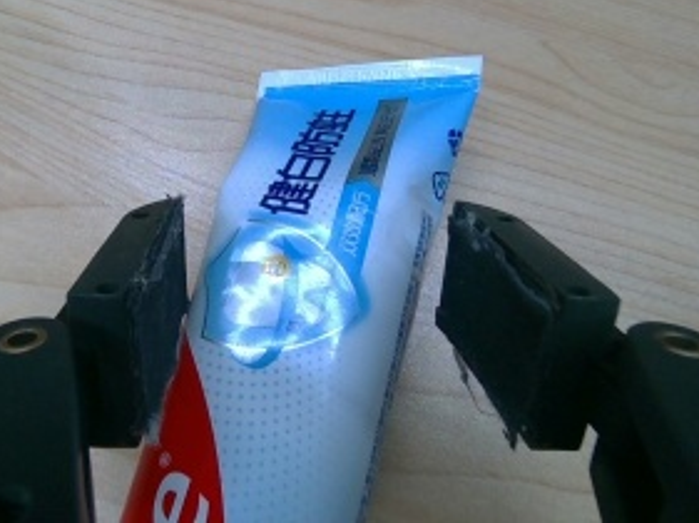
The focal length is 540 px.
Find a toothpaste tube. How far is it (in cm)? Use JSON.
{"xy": [259, 452], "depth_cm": 8.9}
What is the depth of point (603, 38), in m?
0.164
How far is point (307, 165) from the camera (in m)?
0.120
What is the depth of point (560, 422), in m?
0.073
